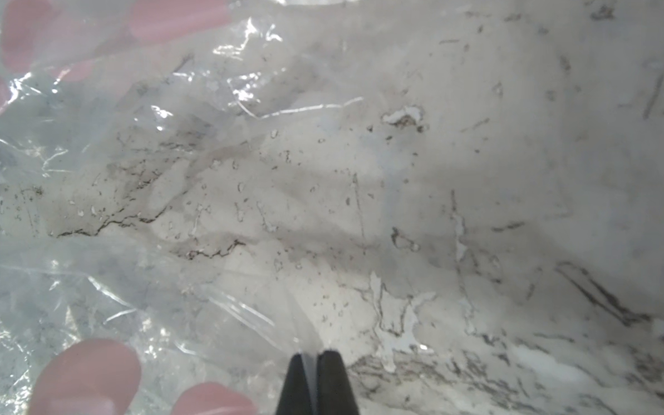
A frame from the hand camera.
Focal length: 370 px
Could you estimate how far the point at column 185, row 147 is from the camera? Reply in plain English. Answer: From the viewpoint of this photo, the point at column 185, row 147 is 149mm away.
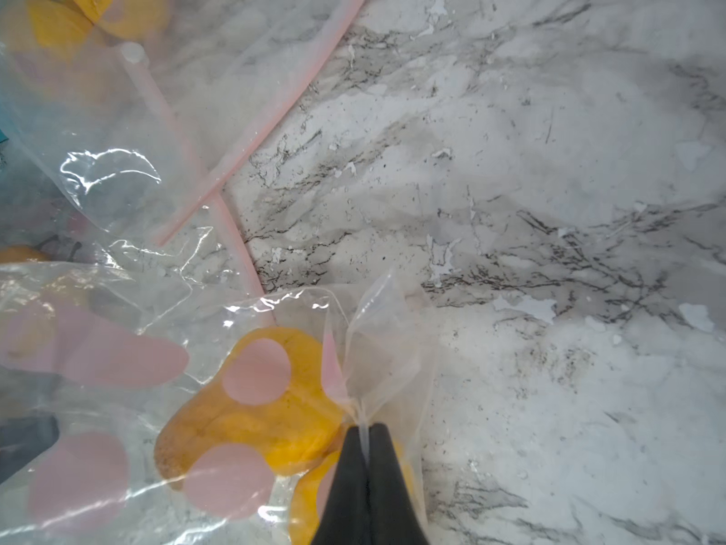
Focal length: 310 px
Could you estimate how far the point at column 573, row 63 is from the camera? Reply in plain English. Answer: From the viewpoint of this photo, the point at column 573, row 63 is 178mm away.
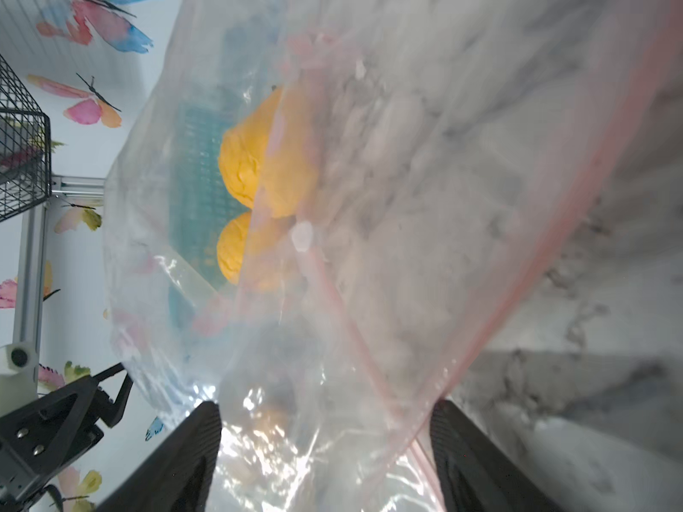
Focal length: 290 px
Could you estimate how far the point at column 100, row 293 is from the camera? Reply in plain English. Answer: From the viewpoint of this photo, the point at column 100, row 293 is 573mm away.
